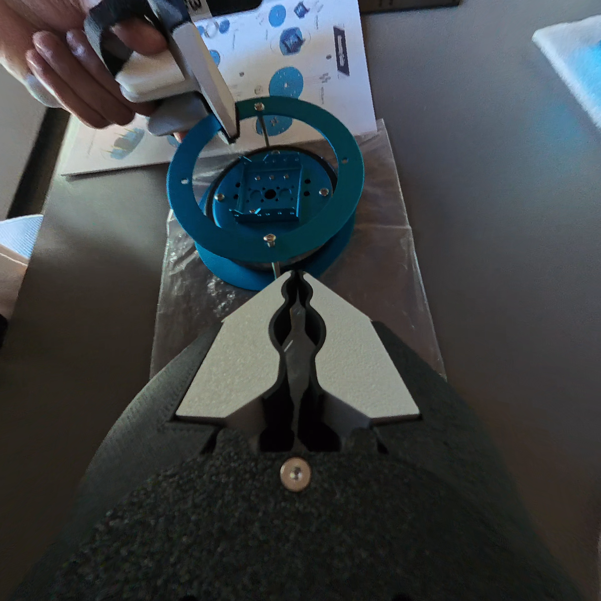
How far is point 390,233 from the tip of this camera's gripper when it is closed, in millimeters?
70

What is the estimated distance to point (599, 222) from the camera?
152 millimetres

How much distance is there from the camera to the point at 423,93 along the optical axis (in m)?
0.206

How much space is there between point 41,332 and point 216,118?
7.75 inches

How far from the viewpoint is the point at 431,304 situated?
0.496ft

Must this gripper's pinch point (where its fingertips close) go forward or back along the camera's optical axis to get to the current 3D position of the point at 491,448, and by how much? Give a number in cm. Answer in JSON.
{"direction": "back", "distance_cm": 9.5}

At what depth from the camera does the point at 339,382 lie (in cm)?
7.3

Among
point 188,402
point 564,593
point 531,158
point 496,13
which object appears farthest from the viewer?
point 496,13

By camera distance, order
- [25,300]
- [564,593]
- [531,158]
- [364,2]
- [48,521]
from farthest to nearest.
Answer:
[364,2]
[25,300]
[531,158]
[48,521]
[564,593]

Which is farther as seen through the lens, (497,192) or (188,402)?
(497,192)

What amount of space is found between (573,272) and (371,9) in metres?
0.305

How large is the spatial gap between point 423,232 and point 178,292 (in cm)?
17.3

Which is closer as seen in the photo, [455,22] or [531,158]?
[531,158]

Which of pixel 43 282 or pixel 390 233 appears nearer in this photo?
pixel 390 233

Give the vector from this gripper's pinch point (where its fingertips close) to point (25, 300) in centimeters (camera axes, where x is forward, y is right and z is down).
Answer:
(4.2, -21.1, 1.5)

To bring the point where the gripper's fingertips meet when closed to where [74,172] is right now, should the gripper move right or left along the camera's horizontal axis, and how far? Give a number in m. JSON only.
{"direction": "left", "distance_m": 0.208}

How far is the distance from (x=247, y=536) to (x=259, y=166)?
0.618 feet

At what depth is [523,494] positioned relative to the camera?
117 millimetres

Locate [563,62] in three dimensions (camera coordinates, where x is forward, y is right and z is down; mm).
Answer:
(190, 198, -180)

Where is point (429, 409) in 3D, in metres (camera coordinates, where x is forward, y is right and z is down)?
(0.065, 0.034, 0.028)

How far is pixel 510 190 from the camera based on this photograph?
168 millimetres

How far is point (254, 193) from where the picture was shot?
172 millimetres

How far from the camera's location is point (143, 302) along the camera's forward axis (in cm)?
18.0

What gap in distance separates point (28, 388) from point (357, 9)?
42.9 cm

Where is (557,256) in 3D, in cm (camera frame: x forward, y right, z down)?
(14.9, 15.2, -2.6)

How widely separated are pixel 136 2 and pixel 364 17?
0.715 ft

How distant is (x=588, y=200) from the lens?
0.518 ft
